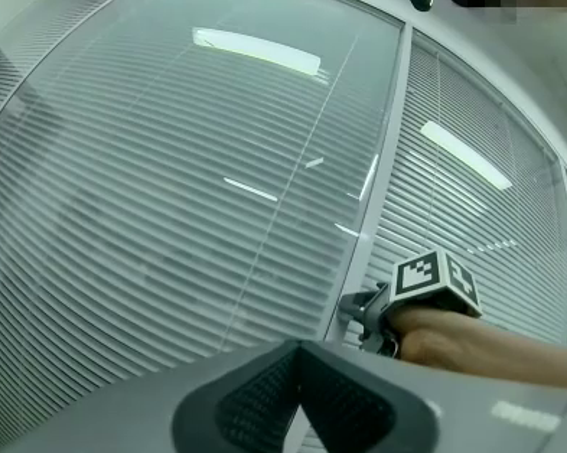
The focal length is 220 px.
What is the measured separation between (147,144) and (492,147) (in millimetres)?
997

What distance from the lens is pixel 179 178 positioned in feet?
1.280

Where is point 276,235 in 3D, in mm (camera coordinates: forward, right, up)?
(386, -13, -17)

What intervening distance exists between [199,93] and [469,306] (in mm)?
599

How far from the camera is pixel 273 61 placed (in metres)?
0.490

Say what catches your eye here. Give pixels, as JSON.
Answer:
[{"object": "glass", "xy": [260, 49]}]

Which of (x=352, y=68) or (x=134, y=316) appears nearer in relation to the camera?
(x=134, y=316)

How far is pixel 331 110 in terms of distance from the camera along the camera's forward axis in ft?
1.538

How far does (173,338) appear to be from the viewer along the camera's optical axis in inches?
12.74

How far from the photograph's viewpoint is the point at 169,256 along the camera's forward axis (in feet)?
1.168

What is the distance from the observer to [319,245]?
0.391 m

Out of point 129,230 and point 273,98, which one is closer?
point 129,230

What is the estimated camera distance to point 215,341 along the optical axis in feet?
1.087

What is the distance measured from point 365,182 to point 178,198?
36.8 cm

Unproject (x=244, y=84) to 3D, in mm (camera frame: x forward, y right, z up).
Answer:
(459, -94, 330)

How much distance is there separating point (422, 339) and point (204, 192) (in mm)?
391

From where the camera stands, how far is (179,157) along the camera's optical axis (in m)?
0.399

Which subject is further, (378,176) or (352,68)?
(352,68)
